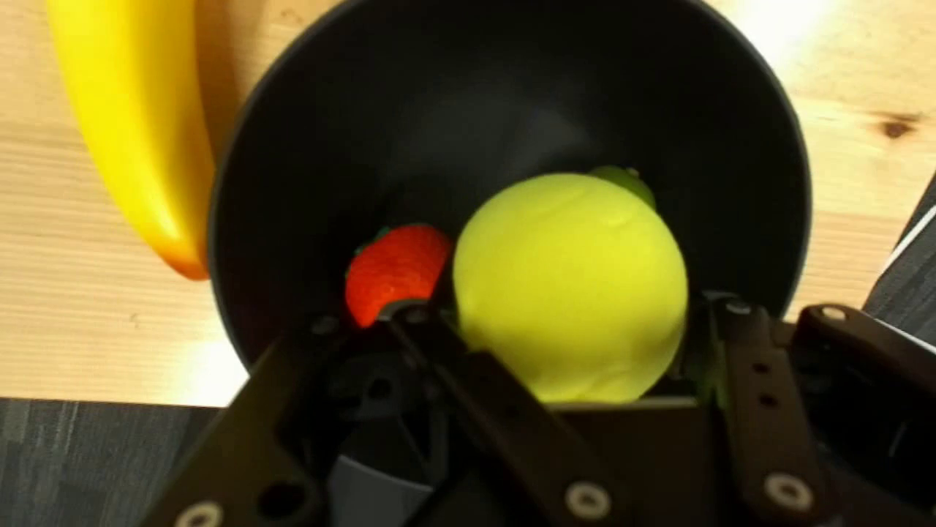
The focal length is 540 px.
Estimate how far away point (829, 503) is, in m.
0.068
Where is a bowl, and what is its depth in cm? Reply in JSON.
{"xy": [468, 88], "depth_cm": 22.1}
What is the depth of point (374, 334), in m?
0.117
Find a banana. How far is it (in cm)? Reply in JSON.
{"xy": [136, 125], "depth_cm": 20.3}
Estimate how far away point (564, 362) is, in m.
0.119
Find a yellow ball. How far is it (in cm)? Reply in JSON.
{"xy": [570, 282], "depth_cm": 12.3}
